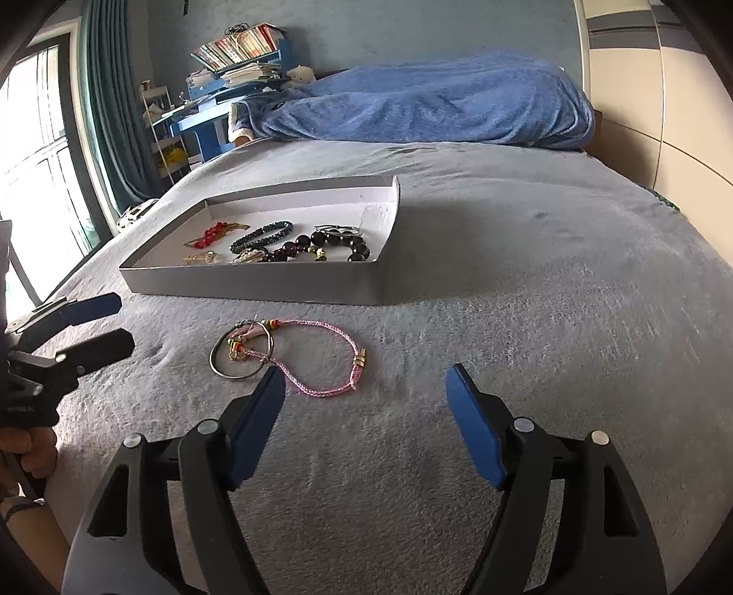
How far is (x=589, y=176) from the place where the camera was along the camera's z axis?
45.1 centimetres

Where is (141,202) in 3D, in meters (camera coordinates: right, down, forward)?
(-1.561, -0.685, 1.441)

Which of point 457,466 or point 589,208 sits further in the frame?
point 589,208

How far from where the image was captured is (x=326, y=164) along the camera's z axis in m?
0.548

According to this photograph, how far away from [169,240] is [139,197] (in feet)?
6.027

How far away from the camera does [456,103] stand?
0.765 metres

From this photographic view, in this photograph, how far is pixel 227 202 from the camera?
36.5 cm

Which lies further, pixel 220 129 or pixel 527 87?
pixel 220 129

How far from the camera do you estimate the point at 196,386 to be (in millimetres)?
153

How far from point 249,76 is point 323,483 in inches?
60.45

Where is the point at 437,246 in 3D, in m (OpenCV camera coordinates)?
(0.068, -0.049, 0.249)

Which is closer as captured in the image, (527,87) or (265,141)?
(527,87)

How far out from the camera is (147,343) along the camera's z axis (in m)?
0.187

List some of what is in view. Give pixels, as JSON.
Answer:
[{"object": "silver bangle", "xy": [218, 366]}, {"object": "pink cord bracelet", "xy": [341, 332]}]

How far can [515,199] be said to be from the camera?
1.094 ft

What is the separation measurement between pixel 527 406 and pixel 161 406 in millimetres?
217

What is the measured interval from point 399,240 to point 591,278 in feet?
0.615

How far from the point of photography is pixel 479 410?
0.258ft
